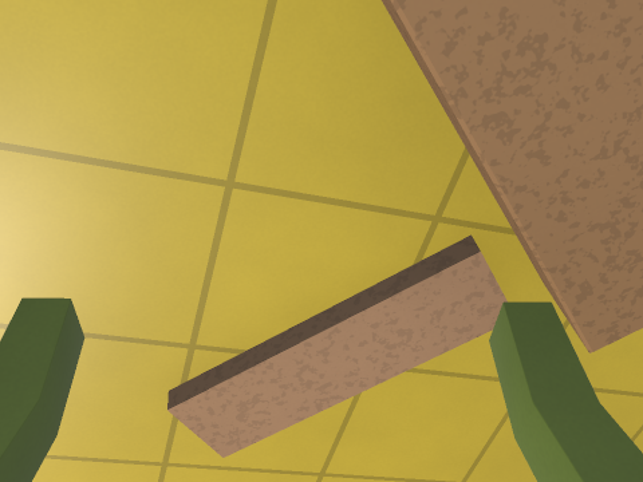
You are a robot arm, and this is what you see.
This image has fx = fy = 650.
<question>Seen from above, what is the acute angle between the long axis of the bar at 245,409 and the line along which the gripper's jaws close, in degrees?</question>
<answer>31°</answer>
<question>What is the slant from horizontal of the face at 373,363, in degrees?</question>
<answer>0°</answer>
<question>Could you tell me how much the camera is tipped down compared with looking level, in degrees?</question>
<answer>53°</answer>
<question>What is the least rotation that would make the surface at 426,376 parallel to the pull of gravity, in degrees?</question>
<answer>90°</answer>
